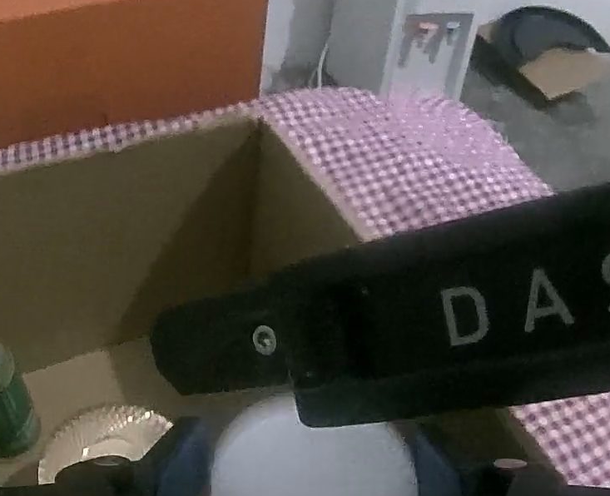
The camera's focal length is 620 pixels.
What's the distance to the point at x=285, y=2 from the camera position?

1.359 m.

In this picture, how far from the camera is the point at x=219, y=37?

0.571 m.

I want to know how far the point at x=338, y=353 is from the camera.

0.069 m.

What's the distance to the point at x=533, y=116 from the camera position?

1.493 m.

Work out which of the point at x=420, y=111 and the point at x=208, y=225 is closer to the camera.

The point at x=208, y=225.

